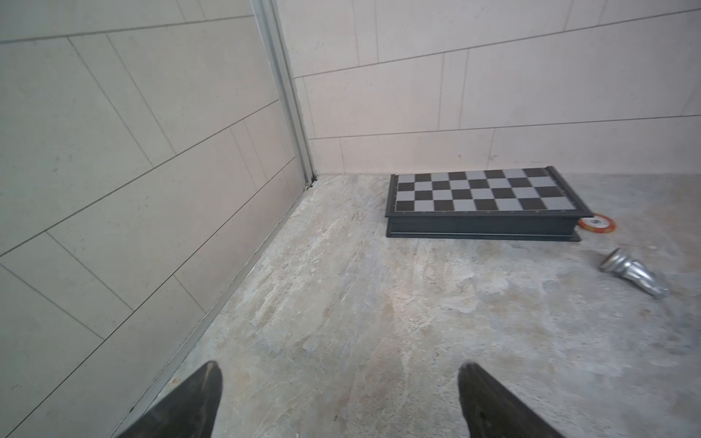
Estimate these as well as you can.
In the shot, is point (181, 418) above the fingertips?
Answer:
No.
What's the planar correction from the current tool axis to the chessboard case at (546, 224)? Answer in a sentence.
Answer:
The sideways and vertical offset from the gripper's axis to the chessboard case at (546, 224) is 275 millimetres right and 45 millimetres down.
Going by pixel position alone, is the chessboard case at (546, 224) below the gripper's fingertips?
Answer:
No.
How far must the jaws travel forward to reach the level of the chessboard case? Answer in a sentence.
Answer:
In the pointing direction, the distance still to close between the jaws and the chessboard case is 225 millimetres.
